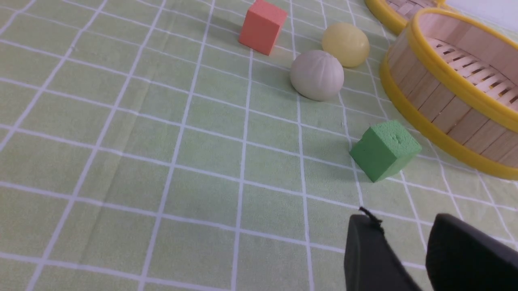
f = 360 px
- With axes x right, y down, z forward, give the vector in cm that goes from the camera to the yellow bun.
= (8.8, -11.7, 38.8)
